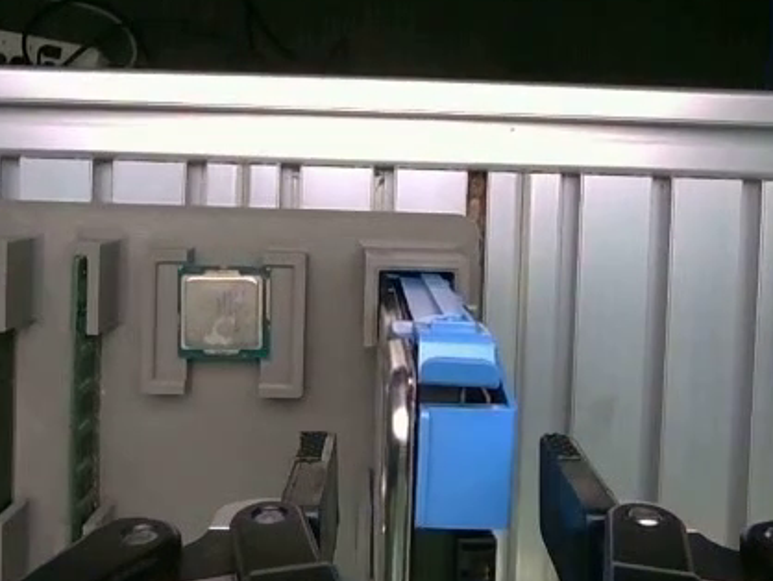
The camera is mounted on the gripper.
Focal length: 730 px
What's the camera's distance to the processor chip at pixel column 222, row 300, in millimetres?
291mm.

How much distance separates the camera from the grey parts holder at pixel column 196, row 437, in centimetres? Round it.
30cm.

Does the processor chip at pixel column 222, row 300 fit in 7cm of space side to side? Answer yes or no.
Yes.

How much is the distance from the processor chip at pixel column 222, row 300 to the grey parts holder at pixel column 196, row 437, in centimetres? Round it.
6cm.

